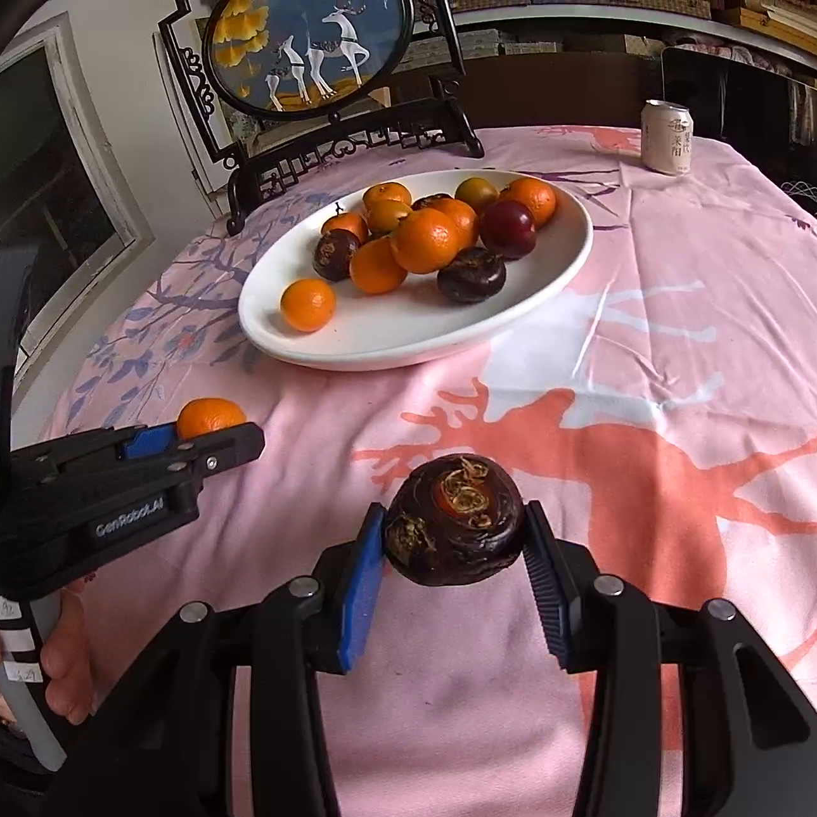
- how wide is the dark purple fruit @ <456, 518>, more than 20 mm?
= Yes.
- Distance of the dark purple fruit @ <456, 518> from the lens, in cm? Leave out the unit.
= 10.5
